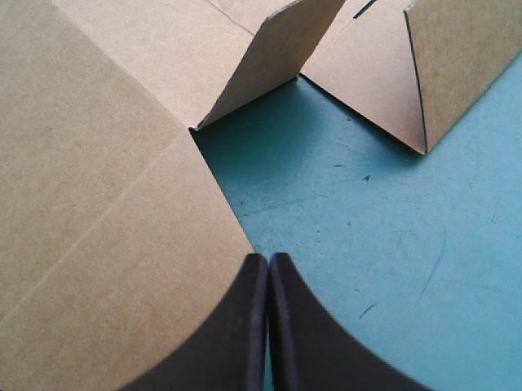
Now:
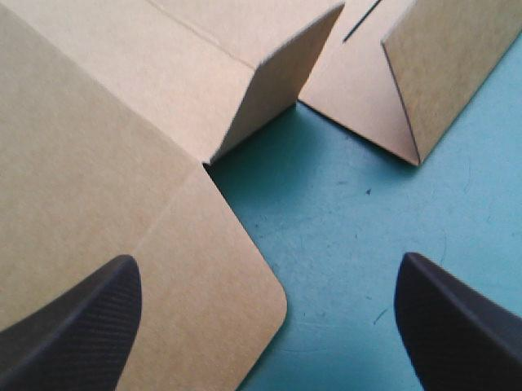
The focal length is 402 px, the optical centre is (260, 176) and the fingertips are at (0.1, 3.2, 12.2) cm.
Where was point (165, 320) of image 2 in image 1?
[128, 294]
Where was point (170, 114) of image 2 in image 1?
[158, 73]
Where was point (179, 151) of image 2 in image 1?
[163, 113]
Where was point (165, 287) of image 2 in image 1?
[133, 258]
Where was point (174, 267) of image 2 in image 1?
[145, 238]
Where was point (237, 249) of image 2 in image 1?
[218, 225]
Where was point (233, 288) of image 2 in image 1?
[209, 267]
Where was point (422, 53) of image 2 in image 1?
[446, 31]
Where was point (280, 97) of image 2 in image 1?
[282, 66]
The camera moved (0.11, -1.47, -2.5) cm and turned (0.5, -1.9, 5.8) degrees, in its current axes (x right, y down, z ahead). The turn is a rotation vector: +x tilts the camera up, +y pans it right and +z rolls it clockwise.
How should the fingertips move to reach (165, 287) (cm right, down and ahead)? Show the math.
Match in image 1: (133, 258)
Lens distortion: small
Without the rotation = (133, 258) rotated by (-0.5, 1.9, -5.8) degrees = (156, 273)
Disparity in y = 273 - 287 = -14 px
Pixels from centre = 273 - 176 = 97 px
Depth = (focal length × move down - pixels from centre × move ahead) / disparity = (402 × (-1.47) - 97 × (-2.5)) / (-14) = (-590.94 - (-242.5)) / (-14) = -348.44 / (-14) = 24.9 cm
Right of the camera = (x - centre x) × depth / focal length = (165 - 260) × 24.9 / 402 = -5.9 cm
Down from the camera = (y - centre y) × depth / focal length = (287 - 176) × 24.9 / 402 = 6.9 cm
From the fingertips = (right, down, depth) - fingertips = (-5.9, 6.9, 24.9) - (0.1, 3.2, 12.2) = (-6.0, 3.7, 12.7) cm
Would the fingertips close on that exact spot? no
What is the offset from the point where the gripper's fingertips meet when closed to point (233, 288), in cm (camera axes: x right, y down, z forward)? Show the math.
Match in image 1: (209, 267)
Lens distortion: small
Without the rotation = (209, 267) rotated by (-0.5, 1.9, -5.8) degrees = (232, 274)
Disparity in y = 274 - 288 = -14 px
Pixels from centre = 274 - 176 = 98 px
Depth = (focal length × move down - pixels from centre × move ahead) / disparity = (402 × (-1.47) - 98 × (-2.5)) / (-14) = (-590.94 - (-245)) / (-14) = -345.94 / (-14) = 24.7 cm
Right of the camera = (x - centre x) × depth / focal length = (233 - 260) × 24.7 / 402 = -1.7 cm
Down from the camera = (y - centre y) × depth / focal length = (288 - 176) × 24.7 / 402 = 6.9 cm
From the fingertips = (right, down, depth) - fingertips = (-1.7, 6.9, 24.7) - (0.1, 3.2, 12.2) = (-1.8, 3.7, 12.5) cm
Would the fingertips close on that exact spot? no
